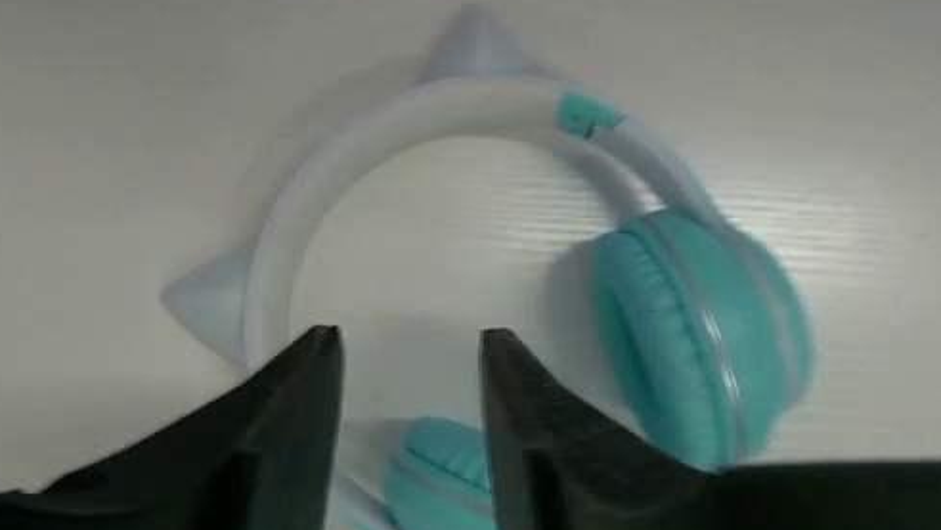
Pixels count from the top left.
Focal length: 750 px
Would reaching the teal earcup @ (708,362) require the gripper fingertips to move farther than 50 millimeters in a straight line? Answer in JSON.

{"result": true}

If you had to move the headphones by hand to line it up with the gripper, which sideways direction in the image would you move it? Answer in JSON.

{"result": "left"}

